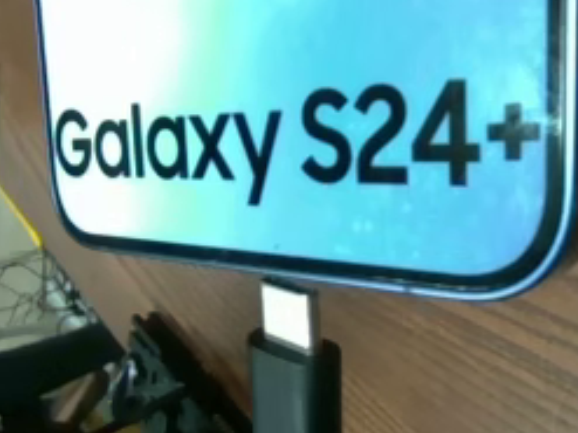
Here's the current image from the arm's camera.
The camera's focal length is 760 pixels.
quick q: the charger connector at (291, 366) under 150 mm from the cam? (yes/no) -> Yes.
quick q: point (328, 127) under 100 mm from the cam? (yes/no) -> Yes.
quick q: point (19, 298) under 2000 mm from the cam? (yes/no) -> No.
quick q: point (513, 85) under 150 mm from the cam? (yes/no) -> Yes.
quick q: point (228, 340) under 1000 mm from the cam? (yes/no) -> Yes.
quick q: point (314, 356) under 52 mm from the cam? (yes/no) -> No.
